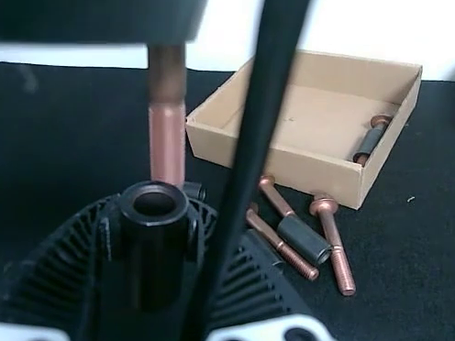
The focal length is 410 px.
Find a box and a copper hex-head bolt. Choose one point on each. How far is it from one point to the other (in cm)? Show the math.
Box: at (335, 92), depth ~ 40.4 cm
Copper hex-head bolt: at (323, 206), depth ~ 28.7 cm
Offset across the image ~ 10.8 cm
Depth offset = 40.4 - 28.7 = 11.7 cm
Distance = sqrt(offset across the image**2 + depth offset**2) = sqrt(10.8**2 + 11.7**2) = 15.9 cm
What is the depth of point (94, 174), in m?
0.368
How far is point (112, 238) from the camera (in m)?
0.114
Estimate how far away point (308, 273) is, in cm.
25.1
